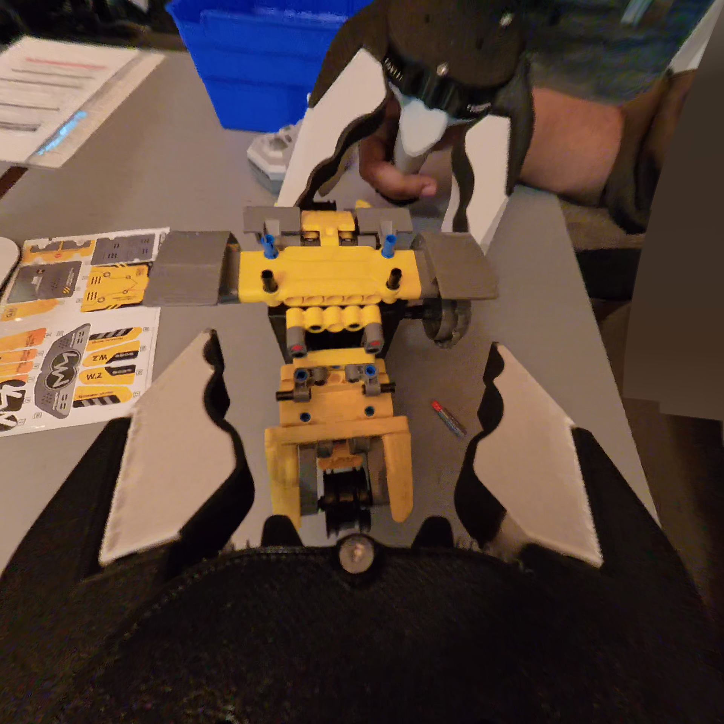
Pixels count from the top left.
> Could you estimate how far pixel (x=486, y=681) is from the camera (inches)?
1.6
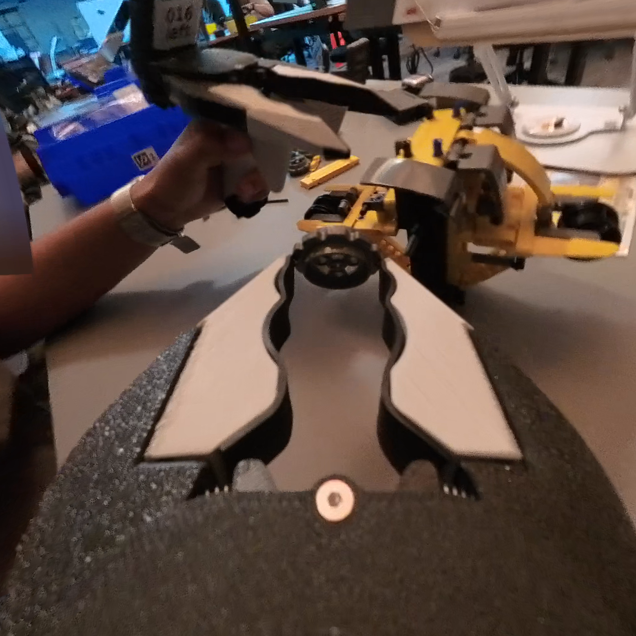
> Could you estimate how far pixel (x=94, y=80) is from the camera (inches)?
77.6
